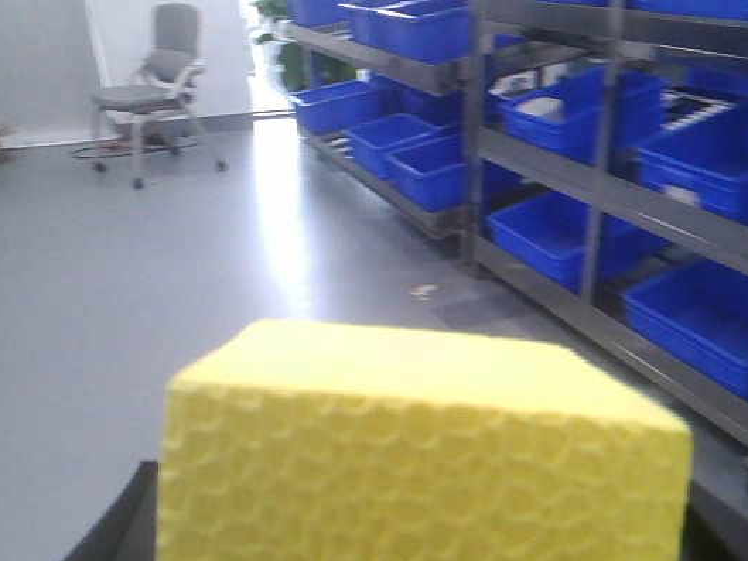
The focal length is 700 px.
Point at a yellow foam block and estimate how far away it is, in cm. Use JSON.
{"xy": [422, 482], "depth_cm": 7.5}
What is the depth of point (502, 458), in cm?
7.6
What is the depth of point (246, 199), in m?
3.370
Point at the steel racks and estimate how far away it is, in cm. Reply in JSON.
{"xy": [598, 240], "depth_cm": 188.5}
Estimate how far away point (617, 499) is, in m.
0.078
